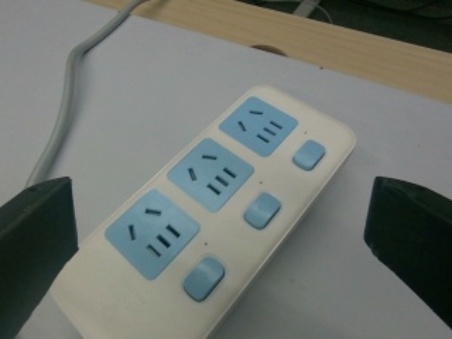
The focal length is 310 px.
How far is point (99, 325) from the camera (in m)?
0.125
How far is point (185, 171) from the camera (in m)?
0.162
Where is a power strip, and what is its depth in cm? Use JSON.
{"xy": [153, 281], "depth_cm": 13.3}
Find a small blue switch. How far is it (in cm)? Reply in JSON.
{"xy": [205, 277], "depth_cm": 13.2}
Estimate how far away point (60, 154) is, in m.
0.211
